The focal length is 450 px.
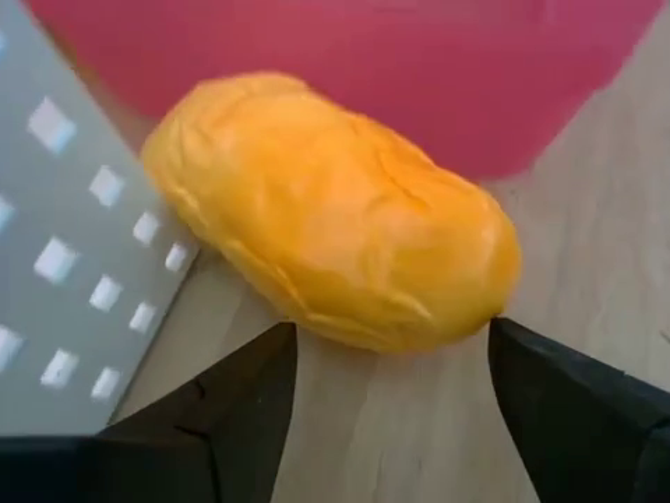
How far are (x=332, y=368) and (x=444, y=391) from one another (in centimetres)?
3.4

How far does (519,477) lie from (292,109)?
4.44 inches

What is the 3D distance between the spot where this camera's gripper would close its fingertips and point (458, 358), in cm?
3.8

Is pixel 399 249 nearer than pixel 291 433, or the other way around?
pixel 399 249

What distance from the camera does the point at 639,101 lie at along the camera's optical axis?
175 mm

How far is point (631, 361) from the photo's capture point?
0.431 feet

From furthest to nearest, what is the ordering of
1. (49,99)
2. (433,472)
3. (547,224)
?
1. (547,224)
2. (433,472)
3. (49,99)

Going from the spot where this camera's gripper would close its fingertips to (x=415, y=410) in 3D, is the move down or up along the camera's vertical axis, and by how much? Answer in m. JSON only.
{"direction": "down", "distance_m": 0.026}

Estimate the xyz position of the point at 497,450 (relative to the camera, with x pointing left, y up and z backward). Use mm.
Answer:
(-45, -56, -124)

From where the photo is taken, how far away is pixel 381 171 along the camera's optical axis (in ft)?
0.313

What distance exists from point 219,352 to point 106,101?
0.399 feet

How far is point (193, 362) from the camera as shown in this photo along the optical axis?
0.141 metres

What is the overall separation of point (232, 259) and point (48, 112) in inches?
1.77

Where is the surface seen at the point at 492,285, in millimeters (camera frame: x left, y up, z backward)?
(-32, -7, -92)

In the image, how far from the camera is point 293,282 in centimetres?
9.6

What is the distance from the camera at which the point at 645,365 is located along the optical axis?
13.1cm

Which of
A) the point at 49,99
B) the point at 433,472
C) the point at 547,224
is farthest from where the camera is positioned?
the point at 547,224

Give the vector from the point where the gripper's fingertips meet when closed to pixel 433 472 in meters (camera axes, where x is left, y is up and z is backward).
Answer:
(-0.014, -0.041, -0.014)

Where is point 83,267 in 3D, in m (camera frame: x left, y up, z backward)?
(0.054, -0.003, -0.098)

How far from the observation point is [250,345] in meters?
0.090

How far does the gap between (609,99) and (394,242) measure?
0.143 metres

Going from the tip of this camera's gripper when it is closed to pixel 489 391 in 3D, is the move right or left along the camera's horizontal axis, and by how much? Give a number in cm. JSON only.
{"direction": "right", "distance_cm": 3.2}

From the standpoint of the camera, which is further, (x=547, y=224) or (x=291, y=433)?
(x=547, y=224)

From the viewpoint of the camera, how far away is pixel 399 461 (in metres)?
0.125

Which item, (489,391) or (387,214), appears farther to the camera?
(489,391)

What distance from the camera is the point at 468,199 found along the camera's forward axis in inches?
3.72

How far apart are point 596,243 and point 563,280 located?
0.019 metres
